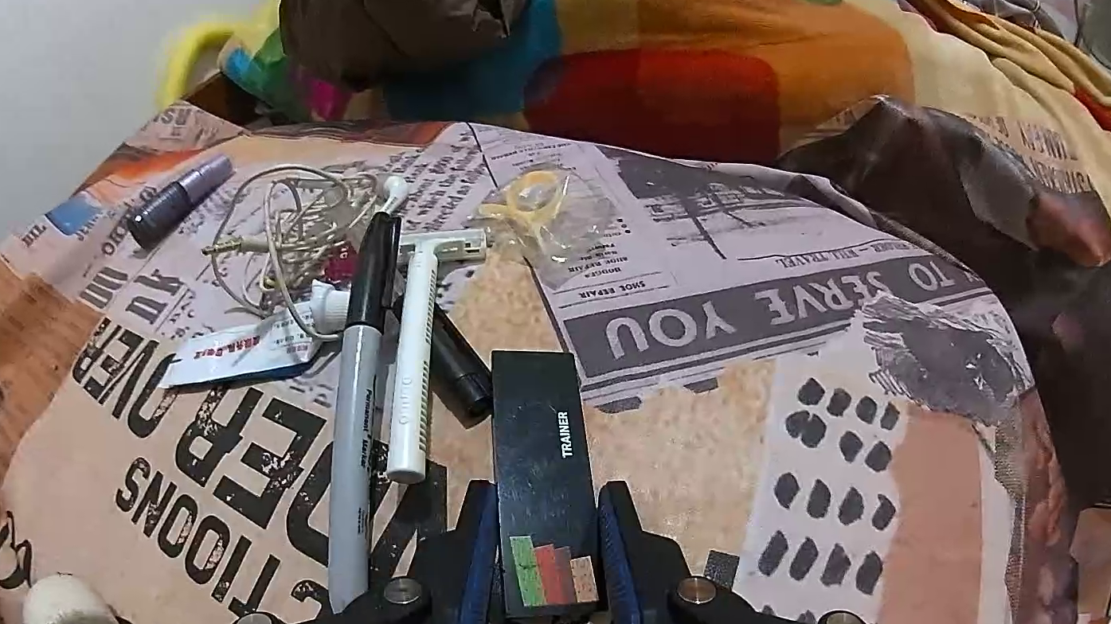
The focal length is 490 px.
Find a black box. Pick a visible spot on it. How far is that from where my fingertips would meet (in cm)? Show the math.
Where the fingertips would meet: pixel (544, 513), depth ≈ 12.9 cm
Black box: pixel (548, 520), depth ≈ 11.5 cm
Ahead = object depth − fingertip depth = 11.5 − 12.9 = -1.4 cm
Right of the fingertips ≈ 0.1 cm
Down from the fingertips ≈ -0.2 cm
Straight-line distance = √(ahead² + right² + down²) = √((-1.4)² + 0.1² + (-0.2)²) = 1.4 cm
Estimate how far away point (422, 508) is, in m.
0.13
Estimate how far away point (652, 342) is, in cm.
15.3
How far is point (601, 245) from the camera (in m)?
0.18
